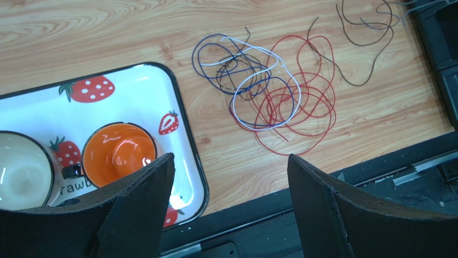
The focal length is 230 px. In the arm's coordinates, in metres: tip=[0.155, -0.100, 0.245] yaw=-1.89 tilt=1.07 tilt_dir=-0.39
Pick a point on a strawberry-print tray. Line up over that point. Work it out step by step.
Strawberry-print tray: pixel (188, 145)
Going straight down, the gripper lands at: (213, 170)
Error right in the picture ~ -0.042 m
Error up in the picture ~ 0.039 m
Picture right, in the arm's axes = (cos(yaw), sin(yaw)) = (cos(-1.89), sin(-1.89)) = (-0.314, -0.949)
Picture up, in the arm's axes = (-sin(yaw), cos(yaw)) = (0.949, -0.314)
Move = error right * picture right + error up * picture up = -0.042 * (-0.314, -0.949) + 0.039 * (0.949, -0.314) = (0.050, 0.028) m
Goal = tip + move = (0.155, -0.100) + (0.050, 0.028) = (0.205, -0.072) m
Length of the move = sqrt(0.050**2 + 0.028**2) = 0.057 m
Lined up already (within 0.02 m)? 0.057 >= 0.02, so no
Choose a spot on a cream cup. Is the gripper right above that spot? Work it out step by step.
Cream cup: pixel (21, 172)
Going straight down, the gripper lands at: (213, 170)
Error right in the picture ~ -0.278 m
Error up in the picture ~ -0.009 m
Picture right, in the arm's axes = (cos(yaw), sin(yaw)) = (cos(-1.89), sin(-1.89)) = (-0.314, -0.949)
Picture up, in the arm's axes = (-sin(yaw), cos(yaw)) = (0.949, -0.314)
Move = error right * picture right + error up * picture up = -0.278 * (-0.314, -0.949) + (-0.009) * (0.949, -0.314) = (0.079, 0.267) m
Goal = tip + move = (0.155, -0.100) + (0.079, 0.267) = (0.234, 0.167) m
Length of the move = sqrt(0.079**2 + 0.267**2) = 0.278 m
Lined up (within 0.02 m)? 0.278 >= 0.02, so no
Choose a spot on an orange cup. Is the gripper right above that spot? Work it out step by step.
Orange cup: pixel (118, 153)
Going straight down, the gripper lands at: (213, 170)
Error right in the picture ~ -0.145 m
Error up in the picture ~ 0.022 m
Picture right, in the arm's axes = (cos(yaw), sin(yaw)) = (cos(-1.89), sin(-1.89)) = (-0.314, -0.949)
Picture up, in the arm's axes = (-sin(yaw), cos(yaw)) = (0.949, -0.314)
Move = error right * picture right + error up * picture up = -0.145 * (-0.314, -0.949) + 0.022 * (0.949, -0.314) = (0.066, 0.131) m
Goal = tip + move = (0.155, -0.100) + (0.066, 0.131) = (0.221, 0.031) m
Length of the move = sqrt(0.066**2 + 0.131**2) = 0.147 m
Lined up (within 0.02 m)? 0.147 >= 0.02, so no
